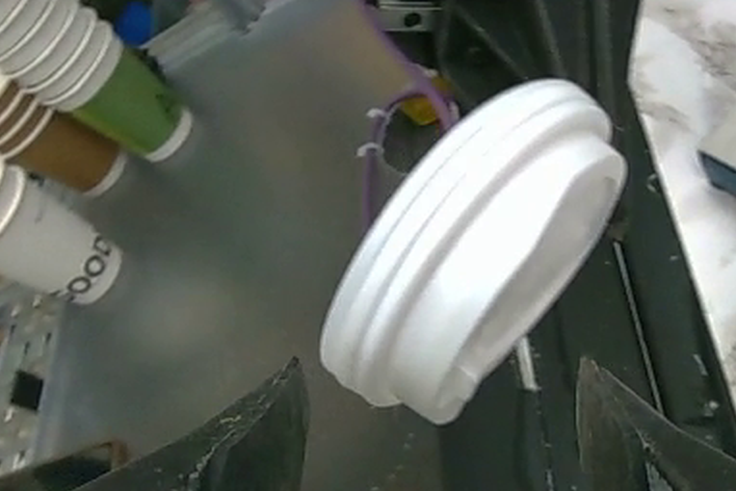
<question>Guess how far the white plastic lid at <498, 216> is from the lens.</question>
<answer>15.0 centimetres</answer>
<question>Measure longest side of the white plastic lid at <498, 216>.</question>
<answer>8.3 centimetres</answer>
